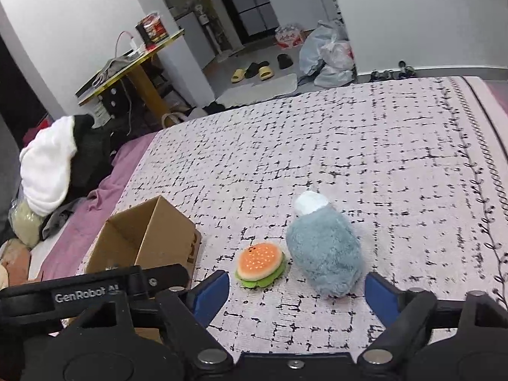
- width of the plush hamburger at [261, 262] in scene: 6 cm
